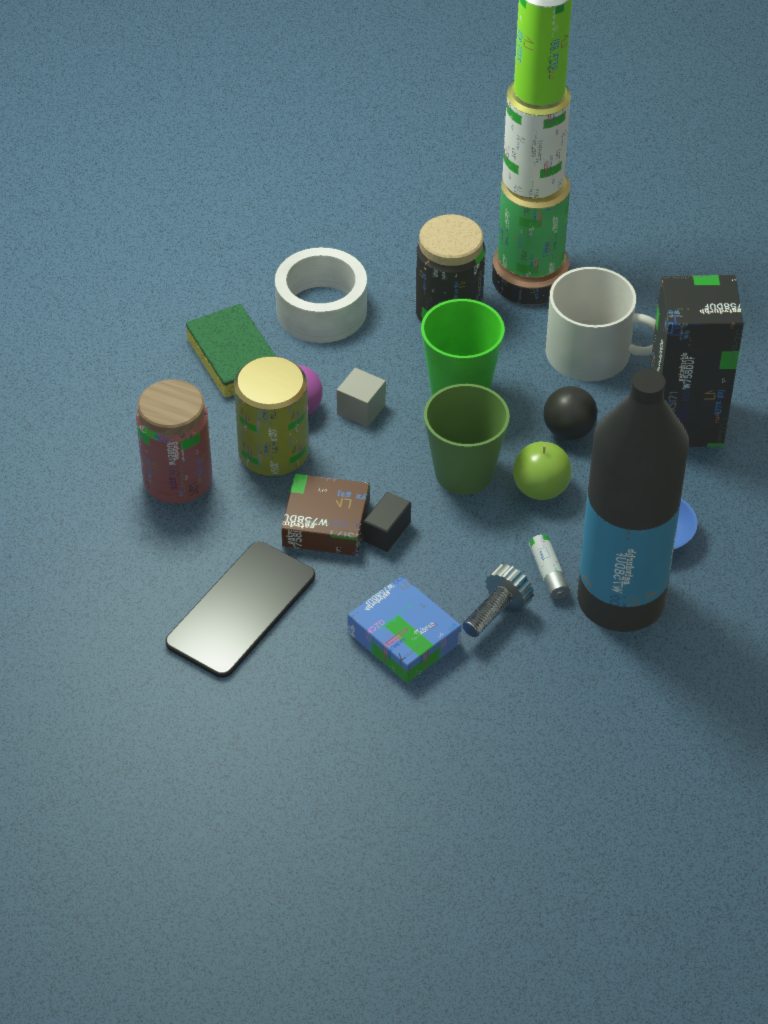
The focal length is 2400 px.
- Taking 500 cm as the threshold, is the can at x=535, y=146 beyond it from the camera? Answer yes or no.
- no
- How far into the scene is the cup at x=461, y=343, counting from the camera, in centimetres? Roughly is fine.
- approximately 255 cm
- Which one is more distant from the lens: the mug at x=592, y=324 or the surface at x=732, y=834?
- the mug at x=592, y=324
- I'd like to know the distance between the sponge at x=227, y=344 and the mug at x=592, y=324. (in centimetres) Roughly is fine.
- approximately 40 cm
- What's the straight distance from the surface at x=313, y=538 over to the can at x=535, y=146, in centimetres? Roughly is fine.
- approximately 47 cm
